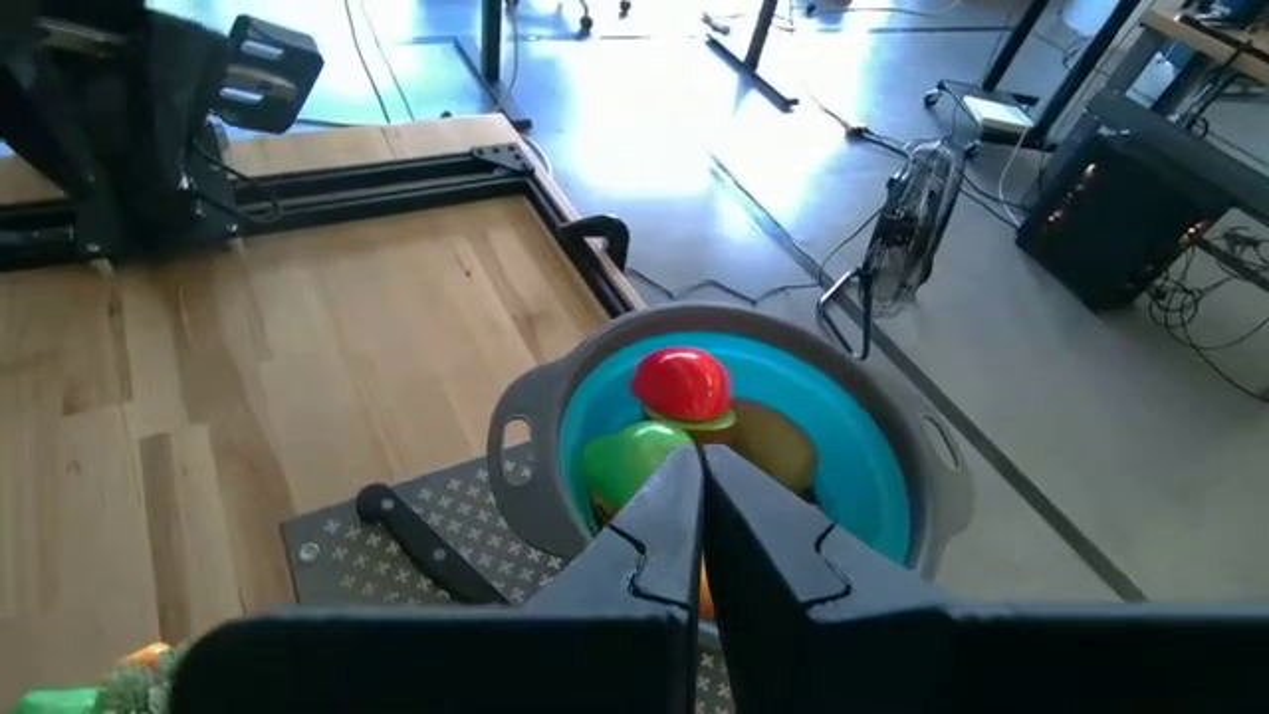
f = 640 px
If a detector's box for the red fruit located at [681, 385] landed squarely on the black-handled knife located at [433, 556], is the box displaced to the left or right of where it belongs? -> left
A robot computes the horizontal offset from the black-handled knife located at [433, 556] to the red fruit located at [681, 385] in image pixels, with x increasing rightward. Is that offset positive or negative? -> positive
In standard image coordinates, where y grows downward, which of the black-handled knife located at [433, 556] or the red fruit located at [681, 385] has the larger y value? -> the black-handled knife
